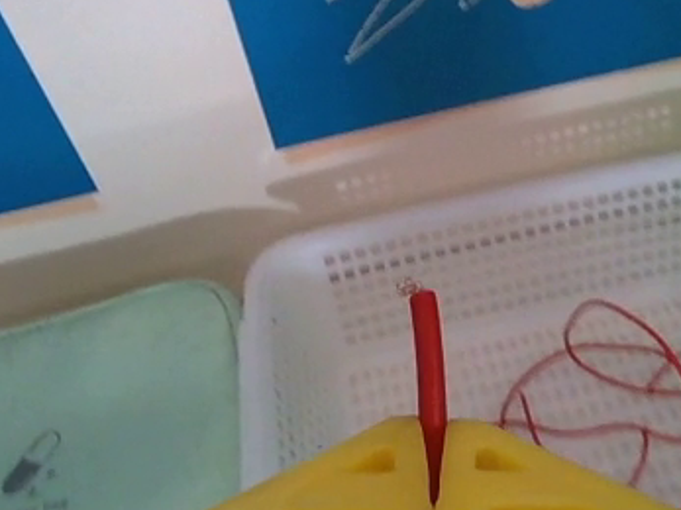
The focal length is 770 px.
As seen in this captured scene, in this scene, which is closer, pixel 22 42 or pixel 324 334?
pixel 22 42

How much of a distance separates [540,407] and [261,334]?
0.187 metres

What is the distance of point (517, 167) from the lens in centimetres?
58.2

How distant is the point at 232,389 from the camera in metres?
0.458

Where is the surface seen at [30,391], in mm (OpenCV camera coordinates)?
(-184, 80, 492)

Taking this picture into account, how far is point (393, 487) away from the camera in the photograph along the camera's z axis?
77 millimetres

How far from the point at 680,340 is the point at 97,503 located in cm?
37.4

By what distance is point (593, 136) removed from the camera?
1.868 ft

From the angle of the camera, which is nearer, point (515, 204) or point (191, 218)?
point (515, 204)

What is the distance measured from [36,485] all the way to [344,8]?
32.1cm

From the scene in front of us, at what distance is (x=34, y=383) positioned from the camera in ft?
1.627

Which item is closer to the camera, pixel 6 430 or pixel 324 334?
pixel 6 430

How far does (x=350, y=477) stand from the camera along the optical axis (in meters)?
0.080

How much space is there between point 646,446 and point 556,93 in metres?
0.245

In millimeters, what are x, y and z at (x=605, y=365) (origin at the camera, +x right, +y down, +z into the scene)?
(179, 75, 514)

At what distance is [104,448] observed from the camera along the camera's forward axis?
1.495ft

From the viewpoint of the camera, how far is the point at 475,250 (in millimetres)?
522
